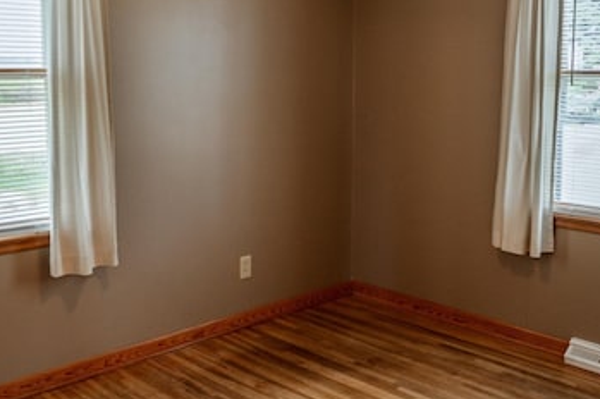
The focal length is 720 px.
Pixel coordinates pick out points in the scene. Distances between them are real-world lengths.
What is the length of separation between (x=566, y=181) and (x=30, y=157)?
2.65 meters

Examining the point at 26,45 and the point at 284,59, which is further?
the point at 284,59

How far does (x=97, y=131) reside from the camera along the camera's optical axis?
335 centimetres

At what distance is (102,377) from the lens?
364cm

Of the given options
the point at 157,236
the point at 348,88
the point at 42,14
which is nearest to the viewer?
the point at 42,14

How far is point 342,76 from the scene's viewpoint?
182 inches

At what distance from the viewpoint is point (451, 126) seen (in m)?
4.17

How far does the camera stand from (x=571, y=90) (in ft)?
11.8

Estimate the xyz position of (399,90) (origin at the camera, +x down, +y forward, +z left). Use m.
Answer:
(-0.68, 4.40, -0.62)

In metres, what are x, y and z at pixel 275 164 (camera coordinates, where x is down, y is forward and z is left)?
(-0.21, 4.33, 0.14)

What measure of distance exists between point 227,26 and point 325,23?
0.76 m

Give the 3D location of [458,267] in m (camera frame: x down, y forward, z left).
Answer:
(0.40, 4.26, -0.93)

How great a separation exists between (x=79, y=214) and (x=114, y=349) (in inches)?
31.6

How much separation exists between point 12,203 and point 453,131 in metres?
2.39

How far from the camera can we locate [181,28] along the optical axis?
375 cm

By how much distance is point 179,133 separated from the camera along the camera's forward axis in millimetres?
3843

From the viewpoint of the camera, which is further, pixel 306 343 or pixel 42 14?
pixel 306 343

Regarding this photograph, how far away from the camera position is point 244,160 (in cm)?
417

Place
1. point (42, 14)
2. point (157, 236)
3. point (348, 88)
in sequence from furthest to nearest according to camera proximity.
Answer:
point (348, 88) > point (157, 236) > point (42, 14)

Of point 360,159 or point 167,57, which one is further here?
point 360,159

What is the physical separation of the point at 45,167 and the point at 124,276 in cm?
72

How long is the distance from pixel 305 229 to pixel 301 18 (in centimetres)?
131

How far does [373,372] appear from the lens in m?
3.68
